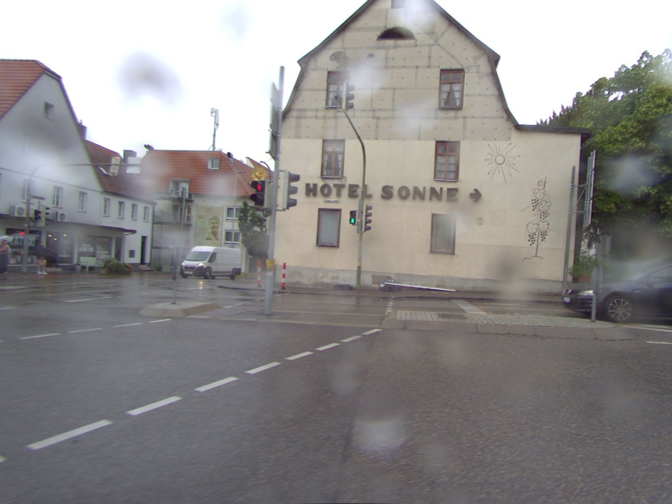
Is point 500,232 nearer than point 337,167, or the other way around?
point 500,232

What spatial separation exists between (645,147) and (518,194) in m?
4.95

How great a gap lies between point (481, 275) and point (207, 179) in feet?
133

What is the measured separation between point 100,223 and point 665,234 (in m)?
35.7

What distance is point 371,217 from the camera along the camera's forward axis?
59.9 ft

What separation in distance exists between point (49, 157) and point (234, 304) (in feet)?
76.0

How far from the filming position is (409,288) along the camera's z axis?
57.4 feet

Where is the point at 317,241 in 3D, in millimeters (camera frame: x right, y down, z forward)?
(-837, -455, 18712)

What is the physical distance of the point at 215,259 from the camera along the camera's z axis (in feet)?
105

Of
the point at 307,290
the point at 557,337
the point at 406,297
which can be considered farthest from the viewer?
the point at 406,297

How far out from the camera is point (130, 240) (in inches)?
1403

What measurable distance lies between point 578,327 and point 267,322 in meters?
5.58

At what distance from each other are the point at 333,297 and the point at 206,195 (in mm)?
37186

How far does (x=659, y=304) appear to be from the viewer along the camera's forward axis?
9.18 meters

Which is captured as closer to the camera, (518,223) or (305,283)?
(518,223)

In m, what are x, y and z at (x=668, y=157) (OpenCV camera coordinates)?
(14.07, -3.85, 17.03)

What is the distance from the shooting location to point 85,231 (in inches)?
1187

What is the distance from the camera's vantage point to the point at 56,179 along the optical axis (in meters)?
27.4

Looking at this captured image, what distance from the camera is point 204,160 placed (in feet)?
167

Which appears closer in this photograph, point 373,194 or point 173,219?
point 373,194

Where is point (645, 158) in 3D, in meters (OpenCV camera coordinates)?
(12.46, -3.61, 16.27)

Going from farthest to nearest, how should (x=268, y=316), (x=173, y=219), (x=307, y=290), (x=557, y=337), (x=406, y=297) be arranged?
(x=173, y=219) > (x=406, y=297) > (x=307, y=290) > (x=268, y=316) > (x=557, y=337)

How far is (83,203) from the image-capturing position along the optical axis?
3004 centimetres
